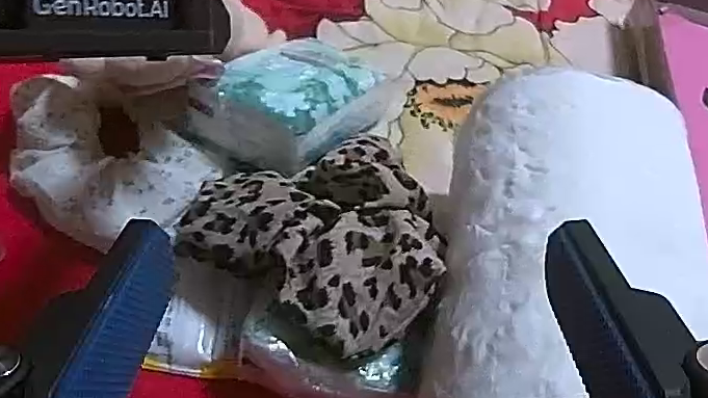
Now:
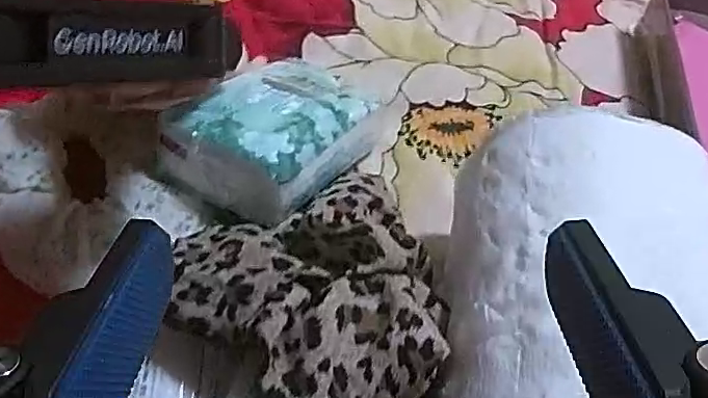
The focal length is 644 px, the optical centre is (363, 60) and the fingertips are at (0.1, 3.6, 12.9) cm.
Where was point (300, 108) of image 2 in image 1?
[315, 75]
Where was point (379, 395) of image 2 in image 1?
[383, 309]
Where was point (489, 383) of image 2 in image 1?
[479, 291]
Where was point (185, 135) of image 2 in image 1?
[212, 96]
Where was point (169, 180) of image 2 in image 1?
[197, 138]
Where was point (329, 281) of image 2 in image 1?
[339, 212]
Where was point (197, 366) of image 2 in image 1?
[217, 300]
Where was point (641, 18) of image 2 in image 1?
[630, 11]
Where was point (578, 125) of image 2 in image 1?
[560, 81]
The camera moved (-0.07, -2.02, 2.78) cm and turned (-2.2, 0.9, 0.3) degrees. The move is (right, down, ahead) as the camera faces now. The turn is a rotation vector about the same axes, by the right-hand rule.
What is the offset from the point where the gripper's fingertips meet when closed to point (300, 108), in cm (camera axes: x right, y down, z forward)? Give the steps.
Same point in image 1: (315, 75)
Lens distortion: small
Corrected for the turn = (315, 75) rotated by (2.2, -0.9, -0.3) degrees = (305, 51)
Parallax in y = 51 - 108 = -57 px
Pixels from centre = 51 - 60 = -9 px
Depth = (focal length · move down - pixels from centre · move ahead) / parallax = (644 · (-2.02) - (-9) · 2.78) / (-57) = (-1300.88 - (-25.02)) / (-57) = -1275.86 / (-57) = 22.4 cm
Right of the camera = (x - centre x) · depth / focal length = (300 - 363) · 22.4 / 644 = -2.2 cm
Down from the camera = (y - centre y) · depth / focal length = (108 - 60) · 22.4 / 644 = 1.7 cm
From the fingertips = (right, down, depth) - fingertips = (-2.2, 1.7, 22.4) - (0.1, 3.6, 12.9) = (-2.3, -1.9, 9.5) cm
Between the fingers? no
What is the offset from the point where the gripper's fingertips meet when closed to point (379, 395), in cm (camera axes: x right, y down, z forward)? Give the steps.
Same point in image 1: (383, 309)
Lens distortion: too large to triangulate
Depth by eye ≈ 14.4 cm
Right of the camera ≈ 0.4 cm
Down from the camera ≈ 8.3 cm
From the fingertips = (right, down, depth) - fingertips = (0.4, 8.3, 14.4) - (0.1, 3.6, 12.9) = (0.3, 4.7, 1.5) cm
Between the fingers? no
